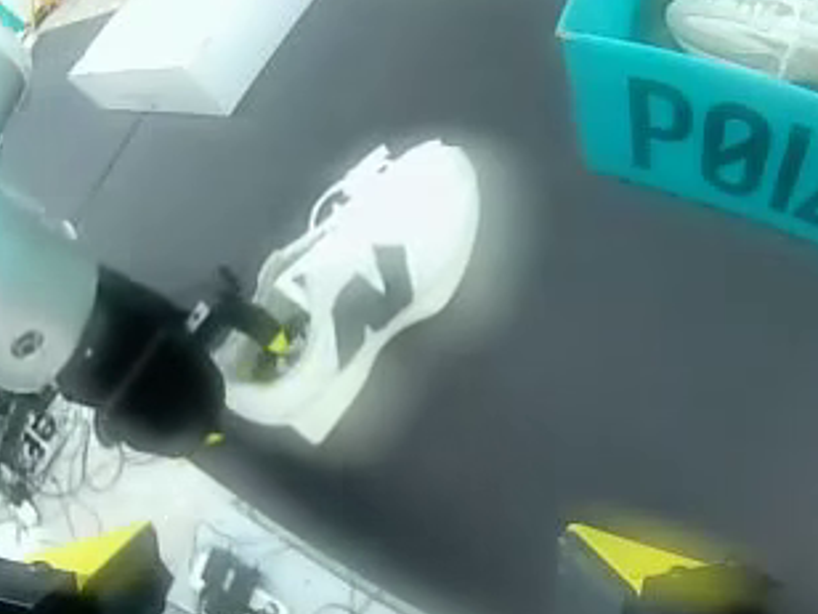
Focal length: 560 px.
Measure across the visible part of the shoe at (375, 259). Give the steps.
Real span ≈ 28.3 cm
Endpoints: (235, 413), (466, 160)
Span in pixels = sqrt((466 - 235)^2 + (413 - 160)^2) = 343 px
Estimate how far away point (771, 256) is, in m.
0.361
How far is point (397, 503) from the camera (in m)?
0.430
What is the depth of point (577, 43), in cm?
32.4
